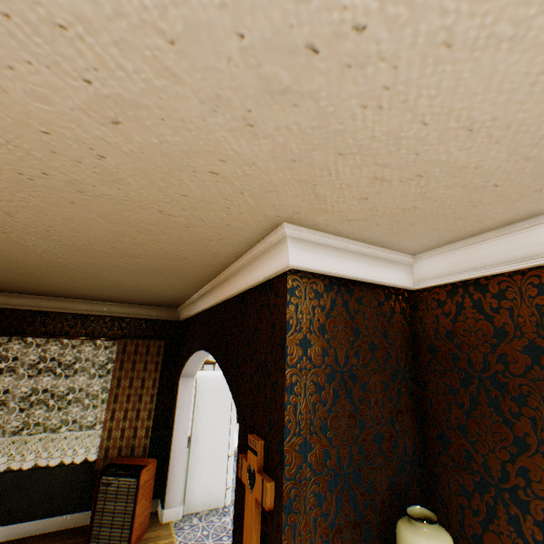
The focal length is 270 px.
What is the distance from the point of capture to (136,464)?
12.7 feet

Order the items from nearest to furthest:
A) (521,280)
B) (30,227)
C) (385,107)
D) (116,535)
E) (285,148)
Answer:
1. (385,107)
2. (285,148)
3. (521,280)
4. (30,227)
5. (116,535)

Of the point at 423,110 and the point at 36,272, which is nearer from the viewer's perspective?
the point at 423,110

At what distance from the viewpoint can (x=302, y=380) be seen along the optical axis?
1520 mm

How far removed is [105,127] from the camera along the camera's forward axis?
886 mm

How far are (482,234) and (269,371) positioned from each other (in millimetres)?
1467

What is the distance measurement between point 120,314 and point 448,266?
4.85 m

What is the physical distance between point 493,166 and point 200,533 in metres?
5.29

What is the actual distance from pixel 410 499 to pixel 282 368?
116 cm

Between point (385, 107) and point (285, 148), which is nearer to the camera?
point (385, 107)

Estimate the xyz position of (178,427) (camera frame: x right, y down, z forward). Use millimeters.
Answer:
(-1512, 2520, 4418)

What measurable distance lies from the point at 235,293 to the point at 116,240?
39.5 inches

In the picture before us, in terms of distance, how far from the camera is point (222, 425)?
4.80 metres

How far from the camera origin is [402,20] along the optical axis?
22.6 inches

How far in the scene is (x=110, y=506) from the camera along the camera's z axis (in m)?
3.60

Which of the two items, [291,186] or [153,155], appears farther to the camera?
[291,186]

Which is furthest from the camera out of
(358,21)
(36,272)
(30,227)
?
(36,272)

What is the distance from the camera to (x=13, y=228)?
1713mm

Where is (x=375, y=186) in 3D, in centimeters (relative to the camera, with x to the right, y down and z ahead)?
(44, -36, 115)

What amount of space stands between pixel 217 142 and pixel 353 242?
107 cm

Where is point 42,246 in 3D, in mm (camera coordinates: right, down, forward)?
(-1712, -187, 2033)

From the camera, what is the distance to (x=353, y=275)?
1.75 m

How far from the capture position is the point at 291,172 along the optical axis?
1.08 m
